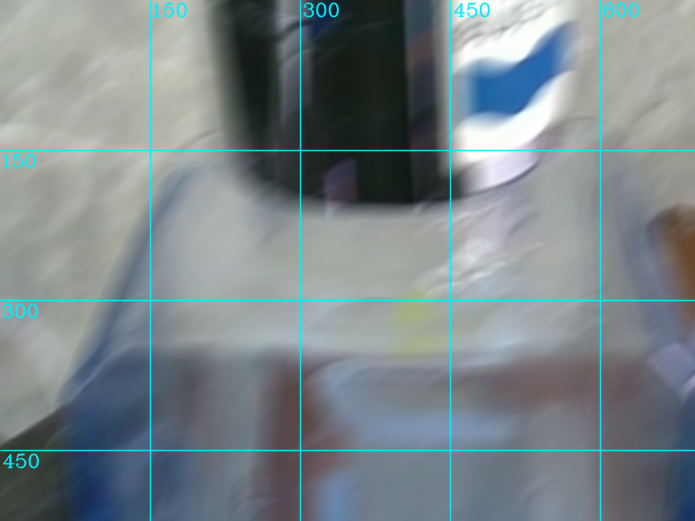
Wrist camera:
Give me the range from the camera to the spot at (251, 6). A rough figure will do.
97 millimetres

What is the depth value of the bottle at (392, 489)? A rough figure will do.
101 millimetres

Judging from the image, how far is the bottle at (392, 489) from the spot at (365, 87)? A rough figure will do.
37 millimetres

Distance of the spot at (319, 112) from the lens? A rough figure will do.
98 millimetres

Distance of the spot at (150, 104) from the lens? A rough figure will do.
272 millimetres

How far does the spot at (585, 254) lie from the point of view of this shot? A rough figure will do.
107 millimetres

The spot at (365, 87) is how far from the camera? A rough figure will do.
96 millimetres

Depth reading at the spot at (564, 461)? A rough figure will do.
100 millimetres

